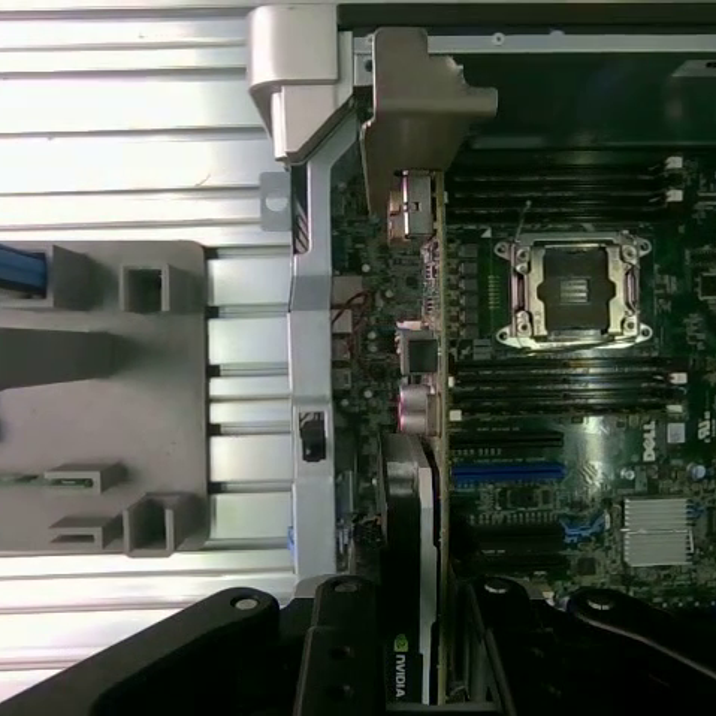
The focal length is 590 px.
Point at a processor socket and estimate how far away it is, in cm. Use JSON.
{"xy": [576, 277], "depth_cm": 37.9}
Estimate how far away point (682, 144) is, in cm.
37.2
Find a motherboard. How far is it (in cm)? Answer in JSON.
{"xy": [610, 284], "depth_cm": 37.9}
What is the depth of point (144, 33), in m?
0.389
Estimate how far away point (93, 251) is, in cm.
38.9
